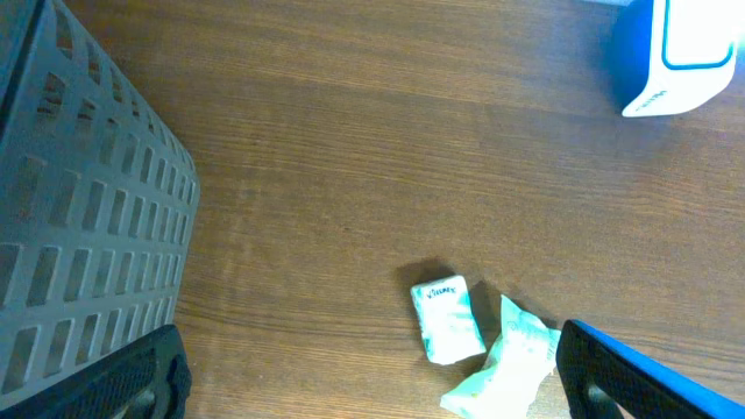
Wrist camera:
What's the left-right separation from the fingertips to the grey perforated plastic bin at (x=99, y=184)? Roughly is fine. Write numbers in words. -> left: sixteen centimetres
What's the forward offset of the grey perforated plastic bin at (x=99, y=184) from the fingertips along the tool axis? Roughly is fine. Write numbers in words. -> thirteen centimetres
